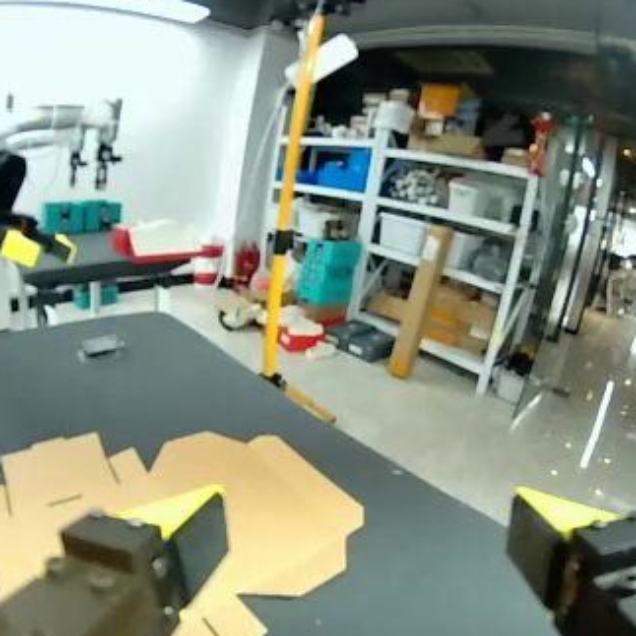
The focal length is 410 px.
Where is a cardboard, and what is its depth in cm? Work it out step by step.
Location: (436, 253)
Edges: (397, 374), (443, 225)
Size in the image = √((443 - 397)² + (374 - 225)²) = 156 px
Actual size ≈ 97.3 cm
Distance = focal length · actual size / size in the image = 410 · 97.3 / 156 = 255.7 cm
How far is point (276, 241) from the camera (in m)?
1.201
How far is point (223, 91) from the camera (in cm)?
305.6
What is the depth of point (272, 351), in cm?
133.8
